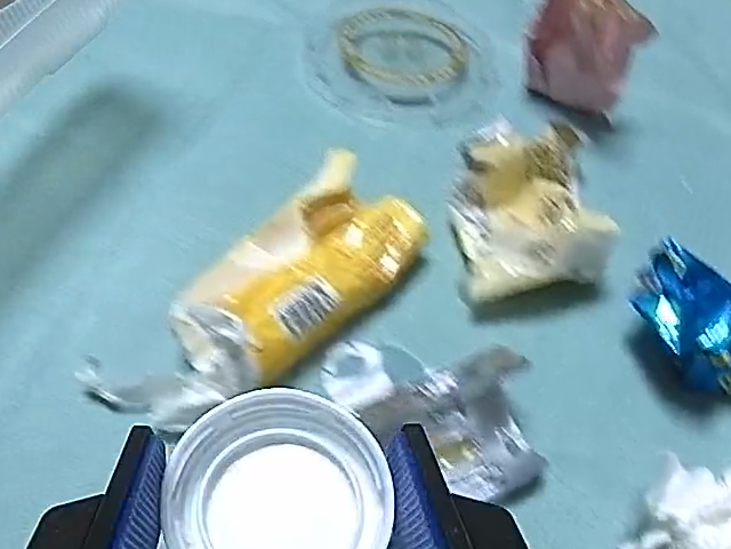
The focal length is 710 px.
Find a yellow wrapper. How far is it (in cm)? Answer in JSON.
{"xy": [329, 257], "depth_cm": 21.7}
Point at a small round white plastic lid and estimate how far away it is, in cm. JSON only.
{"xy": [278, 495], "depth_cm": 12.4}
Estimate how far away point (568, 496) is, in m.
0.19
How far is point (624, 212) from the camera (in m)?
0.25
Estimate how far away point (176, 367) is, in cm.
22.0
